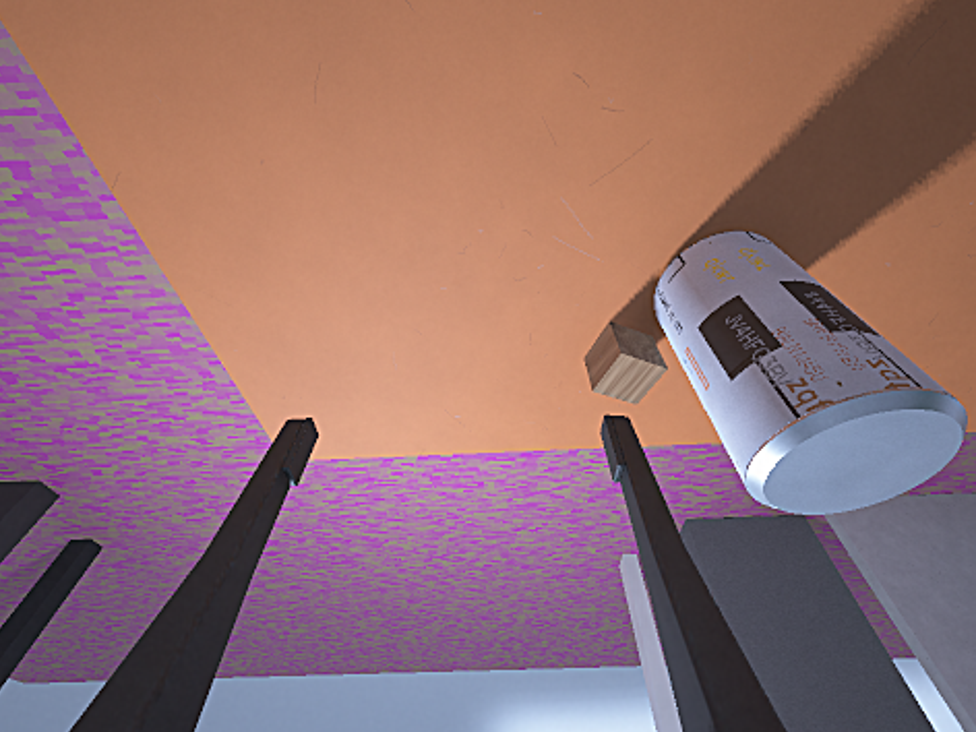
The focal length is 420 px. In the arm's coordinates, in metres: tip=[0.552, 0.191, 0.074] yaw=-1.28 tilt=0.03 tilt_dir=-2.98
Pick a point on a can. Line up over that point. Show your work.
Can: at (801, 381)
Where the gripper would land: (475, 235)
Gap right in the image ≈ 0.108 m
Gap up in the image ≈ -0.004 m
Image right, in the arm's axes = (cos(yaw), sin(yaw)) = (cos(-1.28), sin(-1.28)) = (0.287, -0.958)
Image up, in the arm's axes = (-sin(yaw), cos(yaw)) = (0.958, 0.287)
Move = gap right · image right + gap up · image up = 0.108 · (0.287, -0.958) + (-0.004) · (0.958, 0.287) = (0.027, -0.105) m
Target = tip + move = (0.552, 0.191) + (0.027, -0.105) = (0.579, 0.086) m
Length of the move = √(0.027² + (-0.105)²) = 0.108 m
Lined up to begin with (within 0.02 m)? 0.108 ≥ 0.02, so no
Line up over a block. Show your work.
Block: at (623, 362)
Where the gripper would land: (475, 235)
Gap right in the image ≈ 0.079 m
Gap up in the image ≈ -0.059 m
Image right, in the arm's axes = (cos(yaw), sin(yaw)) = (cos(-1.28), sin(-1.28)) = (0.287, -0.958)
Image up, in the arm's axes = (-sin(yaw), cos(yaw)) = (0.958, 0.287)
Move = gap right · image right + gap up · image up = 0.079 · (0.287, -0.958) + (-0.059) · (0.958, 0.287) = (-0.034, -0.093) m
Target = tip + move = (0.552, 0.191) + (-0.034, -0.093) = (0.518, 0.098) m
Length of the move = √((-0.034)² + (-0.093)²) = 0.099 m
Lined up to begin with (within 0.02 m)? 0.099 ≥ 0.02, so no
